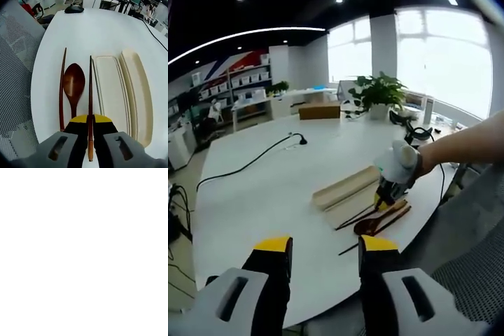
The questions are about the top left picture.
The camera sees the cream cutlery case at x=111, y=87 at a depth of 137mm.
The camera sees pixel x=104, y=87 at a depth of 137mm.
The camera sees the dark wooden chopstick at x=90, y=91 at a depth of 134mm.
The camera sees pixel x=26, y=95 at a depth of 143mm.
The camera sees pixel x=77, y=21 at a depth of 207mm.
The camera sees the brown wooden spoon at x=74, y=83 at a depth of 124mm.
